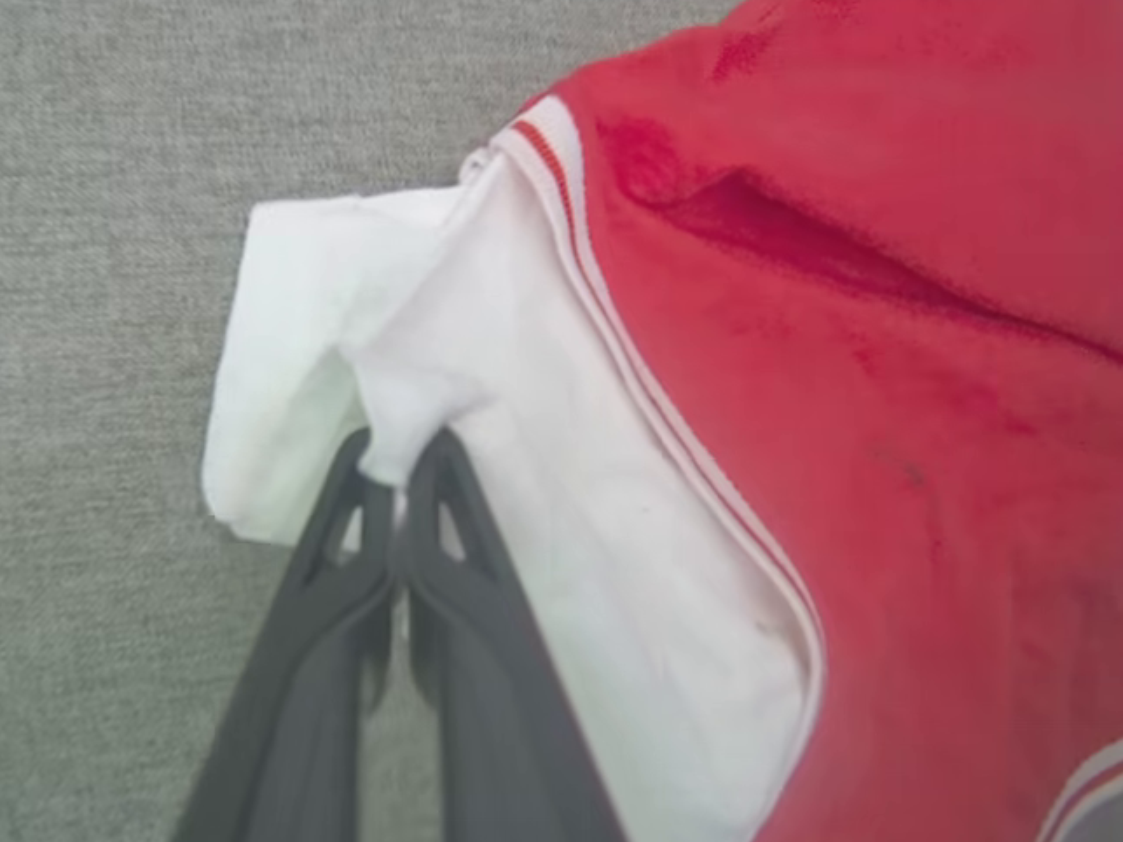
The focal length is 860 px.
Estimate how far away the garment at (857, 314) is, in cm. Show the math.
Real size ≈ 20.8 cm
Endpoints: (706, 27), (1112, 796)
Size in pixels = √((1112 - 706)² + (796 - 27)²) = 870 px
Depth = focal length × real size / size in pixels = 860 × 20.8 / 870 = 20.6 cm
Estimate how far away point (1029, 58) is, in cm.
24.1
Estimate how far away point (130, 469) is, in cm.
14.2
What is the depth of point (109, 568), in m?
0.139
